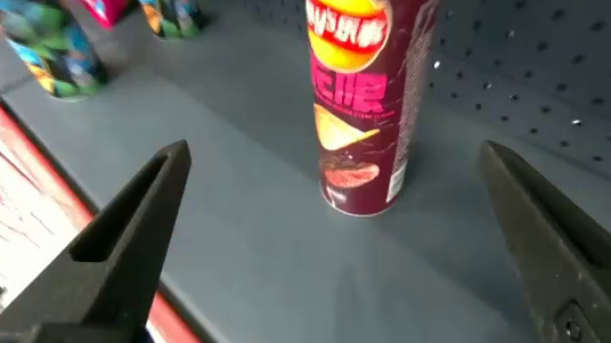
more distant: pixel 145,86 or pixel 185,274	pixel 145,86
farther target (pixel 104,70, pixel 340,176)	pixel 104,70
distance pixel 374,342 to pixel 145,86 (inches)	13.4
depth reading for pixel 374,342 (inches)	9.0
closer one (pixel 293,296, pixel 296,201)	pixel 293,296
distance between pixel 296,201 and pixel 293,296 (inches)	3.0
